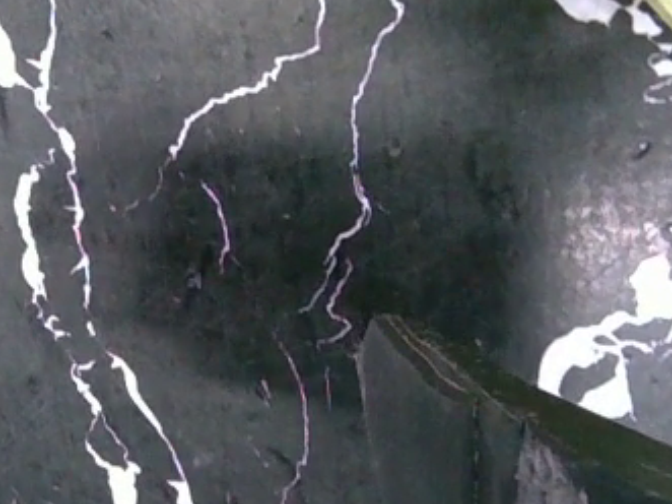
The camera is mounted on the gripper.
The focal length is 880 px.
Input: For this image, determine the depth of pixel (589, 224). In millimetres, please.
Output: 158
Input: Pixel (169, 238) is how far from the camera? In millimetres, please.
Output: 164
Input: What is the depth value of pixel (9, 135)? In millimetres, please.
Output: 159
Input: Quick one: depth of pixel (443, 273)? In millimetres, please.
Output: 163
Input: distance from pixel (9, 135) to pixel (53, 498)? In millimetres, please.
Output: 81
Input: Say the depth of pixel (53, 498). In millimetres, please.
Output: 186
